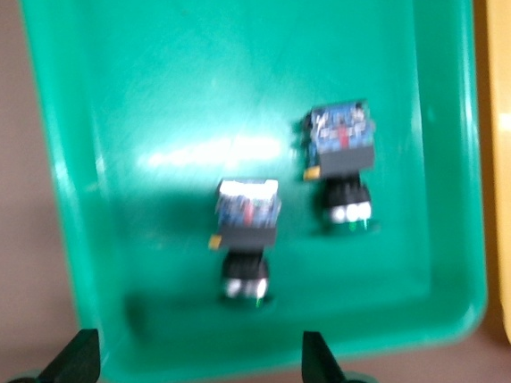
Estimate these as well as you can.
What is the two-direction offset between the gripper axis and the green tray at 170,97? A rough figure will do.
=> left: 2 cm / up: 13 cm
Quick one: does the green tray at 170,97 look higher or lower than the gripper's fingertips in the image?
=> higher
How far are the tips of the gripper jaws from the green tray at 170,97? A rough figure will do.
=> ~15 cm
